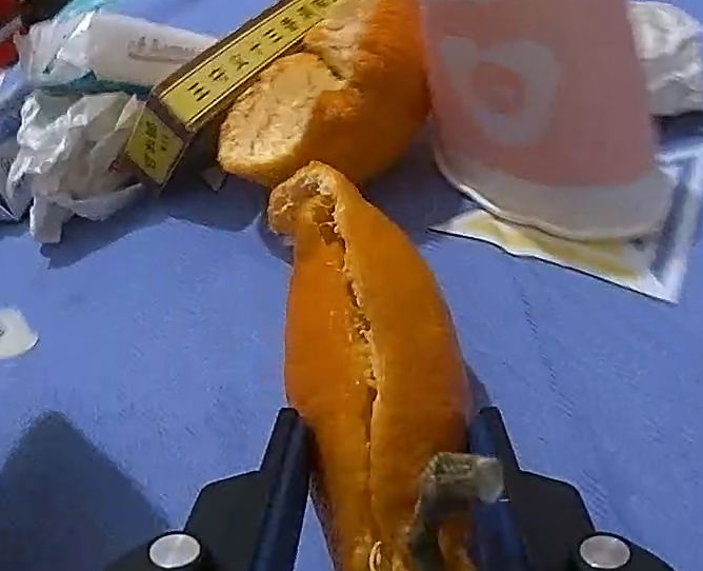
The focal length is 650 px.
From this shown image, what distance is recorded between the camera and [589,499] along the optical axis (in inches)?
5.04

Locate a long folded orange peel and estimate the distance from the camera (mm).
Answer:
[378, 402], 110 mm

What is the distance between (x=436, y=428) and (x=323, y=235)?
0.154 ft

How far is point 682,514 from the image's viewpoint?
0.384 feet

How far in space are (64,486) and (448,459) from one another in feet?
0.457

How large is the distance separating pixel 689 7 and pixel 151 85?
0.247m

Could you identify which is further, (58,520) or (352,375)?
(58,520)

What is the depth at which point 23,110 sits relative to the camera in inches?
10.85

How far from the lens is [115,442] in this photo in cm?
18.7

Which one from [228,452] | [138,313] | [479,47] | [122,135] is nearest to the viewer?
[479,47]

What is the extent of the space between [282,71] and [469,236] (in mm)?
98

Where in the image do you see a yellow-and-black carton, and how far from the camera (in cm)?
[241,76], 23.9 cm

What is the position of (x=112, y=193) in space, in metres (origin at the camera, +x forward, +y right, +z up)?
(0.268, -0.105, 0.040)

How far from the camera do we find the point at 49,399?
211 mm

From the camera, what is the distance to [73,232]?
288mm

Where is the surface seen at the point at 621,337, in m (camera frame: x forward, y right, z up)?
(0.152, 0.067, -0.013)

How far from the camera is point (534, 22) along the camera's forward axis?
13.7 cm

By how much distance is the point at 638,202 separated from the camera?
16.1cm
